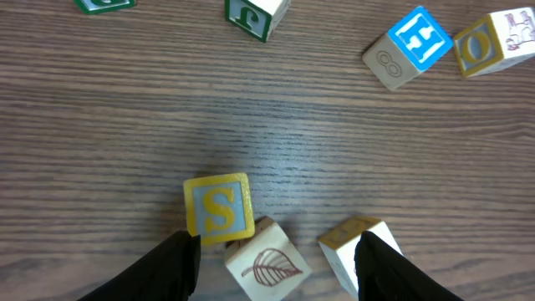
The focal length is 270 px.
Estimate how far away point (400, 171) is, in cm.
17.2
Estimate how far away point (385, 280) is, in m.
0.072
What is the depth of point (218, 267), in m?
0.150
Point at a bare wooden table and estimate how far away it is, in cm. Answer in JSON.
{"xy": [292, 125], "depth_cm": 16.7}
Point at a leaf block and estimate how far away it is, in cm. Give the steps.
Pixel: (267, 267)
Opposite edges: (238, 283), (291, 242)
Size in pixels = sqrt((291 - 238)^2 + (283 - 242)^2) = 67 px
Real size: about 3.0 cm
Depth = focal length * real size / size in pixels = 270 * 3.0 / 67 = 12.1 cm
